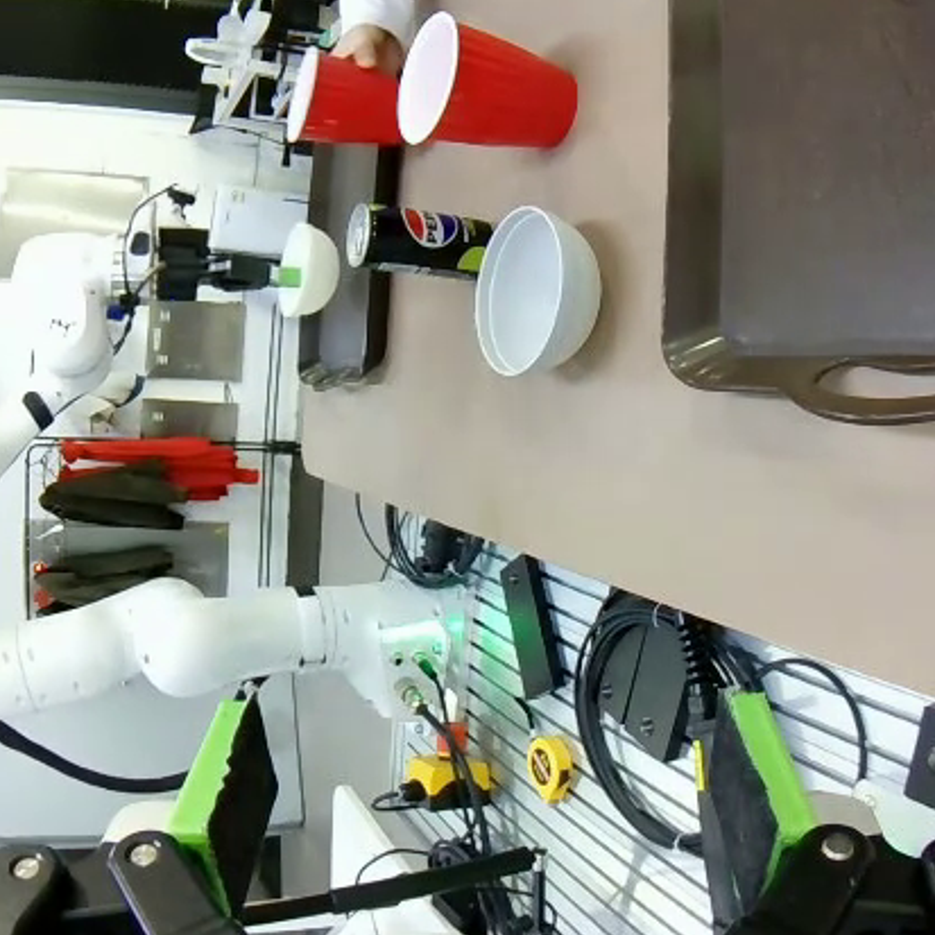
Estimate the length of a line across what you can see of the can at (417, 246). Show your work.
Real size: about 4.9 cm
Edge pixels: (415, 272), (422, 211)
Size in pixels = sqrt((422 - 415)^2 + (272 - 211)^2) = 61 px
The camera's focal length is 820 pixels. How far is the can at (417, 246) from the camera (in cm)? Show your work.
Distance from the camera = focal length * real size / size in pixels = 820 * 4.9 / 61 = 65.9 cm
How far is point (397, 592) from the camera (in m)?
1.041
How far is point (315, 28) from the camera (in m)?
2.625
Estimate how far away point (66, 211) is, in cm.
344.0
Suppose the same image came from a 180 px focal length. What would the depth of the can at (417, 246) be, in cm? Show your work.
Distance from the camera = focal length * real size / size in pixels = 180 * 4.9 / 61 = 14.5 cm
